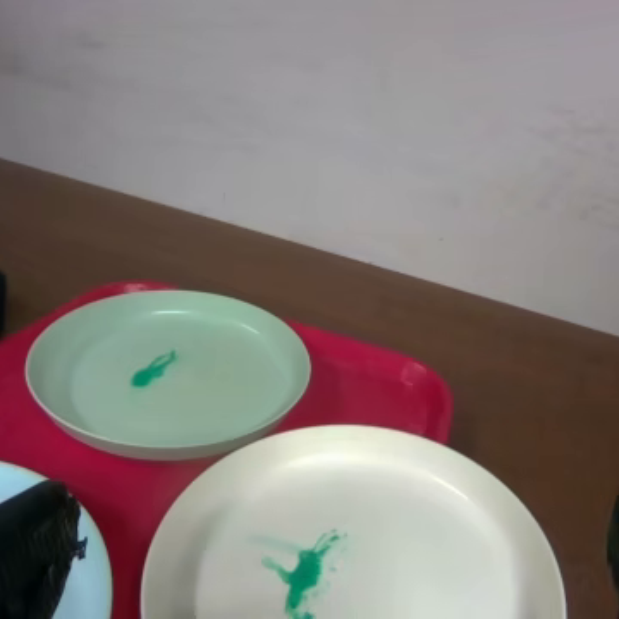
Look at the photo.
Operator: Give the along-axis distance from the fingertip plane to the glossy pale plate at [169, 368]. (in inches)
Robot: 10.9 inches
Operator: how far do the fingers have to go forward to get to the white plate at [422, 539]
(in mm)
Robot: 151 millimeters
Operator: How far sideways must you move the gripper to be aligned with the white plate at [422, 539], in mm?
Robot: right 44 millimeters
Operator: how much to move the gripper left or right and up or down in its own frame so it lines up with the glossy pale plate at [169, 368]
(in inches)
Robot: left 4.9 inches, then down 5.4 inches
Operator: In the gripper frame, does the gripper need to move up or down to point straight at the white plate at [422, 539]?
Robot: down
